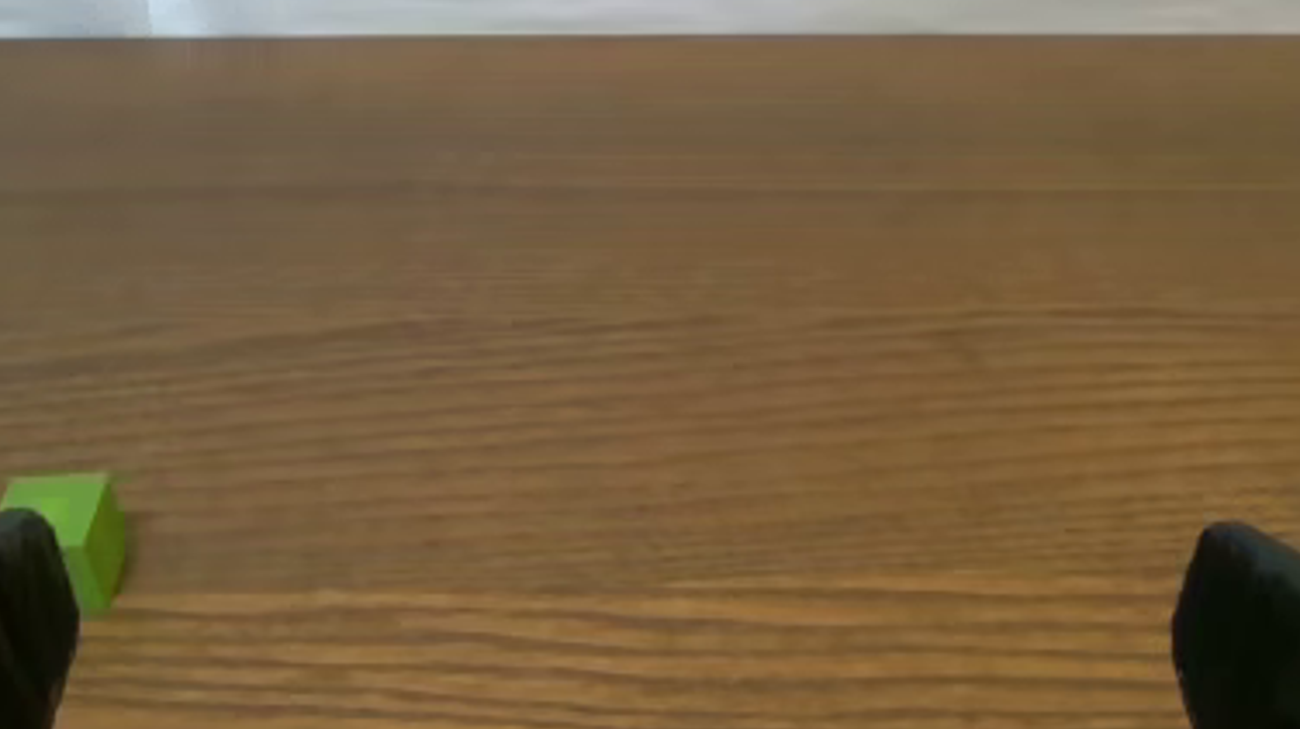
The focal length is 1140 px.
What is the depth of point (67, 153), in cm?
51.0
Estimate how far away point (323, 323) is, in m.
0.408
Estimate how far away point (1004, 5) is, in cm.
63.2
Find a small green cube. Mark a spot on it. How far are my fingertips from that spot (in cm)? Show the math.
Where the fingertips would meet: at (620, 581), depth ≈ 9.9 cm
Small green cube: at (74, 499), depth ≈ 30.1 cm
Forward = object depth − fingertip depth = 30.1 − 9.9 = 20.2 cm
Right of the fingertips ≈ -14.5 cm
Down from the fingertips ≈ 4.1 cm
Distance = √(forward² + right² + down²) = √(20.2² + (-14.5)² + 4.1²) = 25.2 cm
